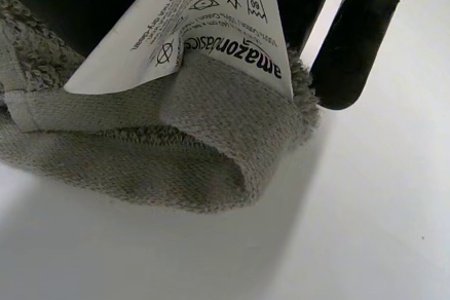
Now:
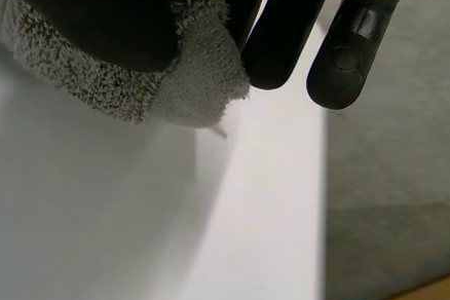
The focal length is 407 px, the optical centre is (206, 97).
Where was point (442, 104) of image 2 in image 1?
out of view
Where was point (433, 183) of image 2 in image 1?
out of view
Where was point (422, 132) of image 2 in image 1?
out of view
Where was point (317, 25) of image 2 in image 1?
out of view
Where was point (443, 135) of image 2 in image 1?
out of view
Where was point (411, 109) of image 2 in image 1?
out of view
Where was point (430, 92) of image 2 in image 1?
out of view
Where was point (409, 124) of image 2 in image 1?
out of view
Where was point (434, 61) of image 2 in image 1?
out of view
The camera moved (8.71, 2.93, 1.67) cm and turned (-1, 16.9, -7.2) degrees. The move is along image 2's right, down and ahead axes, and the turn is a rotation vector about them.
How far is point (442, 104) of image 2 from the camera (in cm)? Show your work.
Same point in image 1: out of view, so can't triangulate
Depth by eye ≈ 65.7 cm
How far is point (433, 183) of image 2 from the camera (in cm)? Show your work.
Same point in image 1: out of view, so can't triangulate
Depth by eye ≈ 72.9 cm
